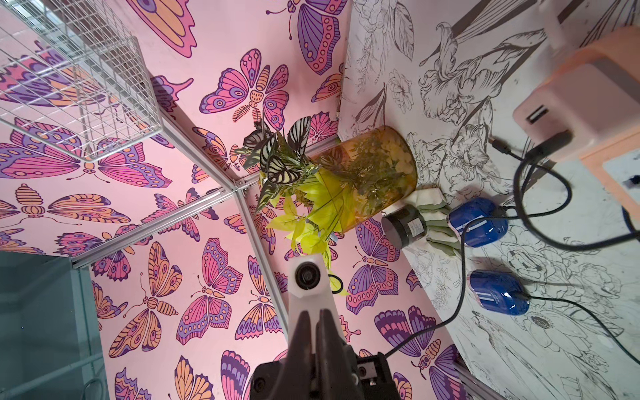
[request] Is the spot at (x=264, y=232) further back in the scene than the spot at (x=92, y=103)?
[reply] Yes.
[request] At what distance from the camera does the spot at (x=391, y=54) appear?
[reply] 34.2 centimeters.
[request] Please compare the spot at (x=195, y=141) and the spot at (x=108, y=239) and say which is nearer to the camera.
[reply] The spot at (x=195, y=141).
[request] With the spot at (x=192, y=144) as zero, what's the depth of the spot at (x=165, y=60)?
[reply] -14.1 centimeters.
